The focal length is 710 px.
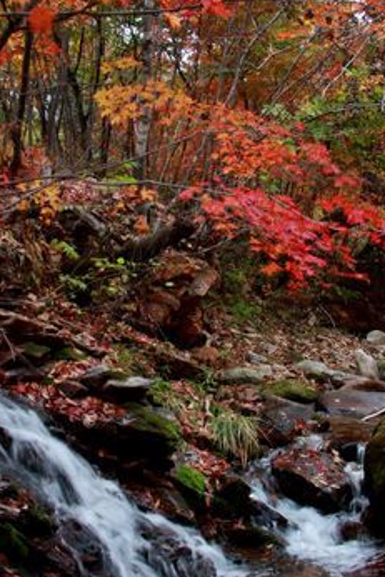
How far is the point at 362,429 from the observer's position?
9729 mm

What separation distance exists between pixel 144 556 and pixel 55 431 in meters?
1.52

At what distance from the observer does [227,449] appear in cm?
822

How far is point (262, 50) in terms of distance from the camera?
13320 millimetres

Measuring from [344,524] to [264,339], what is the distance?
5.99 metres

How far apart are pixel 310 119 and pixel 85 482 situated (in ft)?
29.6

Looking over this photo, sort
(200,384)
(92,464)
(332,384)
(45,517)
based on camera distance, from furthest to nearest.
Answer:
(332,384) > (200,384) > (92,464) > (45,517)

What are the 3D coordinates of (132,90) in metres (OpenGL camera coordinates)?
(-0.83, 2.69, -9.70)

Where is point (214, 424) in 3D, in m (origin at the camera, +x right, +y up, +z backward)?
(0.25, -1.63, -8.51)

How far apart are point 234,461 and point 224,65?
718cm

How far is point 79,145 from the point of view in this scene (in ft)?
41.7

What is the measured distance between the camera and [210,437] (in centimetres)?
827

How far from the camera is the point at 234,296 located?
14246mm

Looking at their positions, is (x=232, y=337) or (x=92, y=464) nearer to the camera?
(x=92, y=464)

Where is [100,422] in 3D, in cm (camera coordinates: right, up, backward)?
(-93, -135, -710)

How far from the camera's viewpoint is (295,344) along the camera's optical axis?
14018 mm

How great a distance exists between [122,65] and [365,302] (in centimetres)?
844

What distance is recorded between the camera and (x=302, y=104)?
13020mm

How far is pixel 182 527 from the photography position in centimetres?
671

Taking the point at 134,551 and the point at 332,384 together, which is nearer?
the point at 134,551

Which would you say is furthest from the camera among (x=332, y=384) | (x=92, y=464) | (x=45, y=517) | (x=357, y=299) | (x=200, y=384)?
(x=357, y=299)

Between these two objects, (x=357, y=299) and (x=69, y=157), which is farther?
(x=357, y=299)

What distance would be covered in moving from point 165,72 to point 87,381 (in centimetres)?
819
